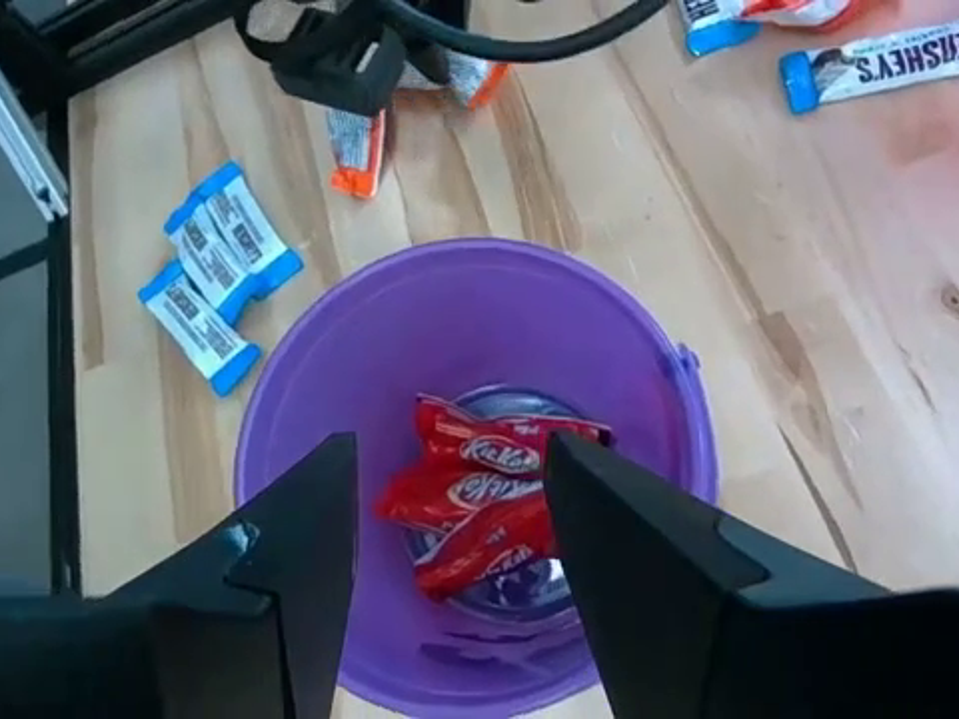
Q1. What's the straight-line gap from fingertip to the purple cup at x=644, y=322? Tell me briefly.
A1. 10.3 centimeters away.

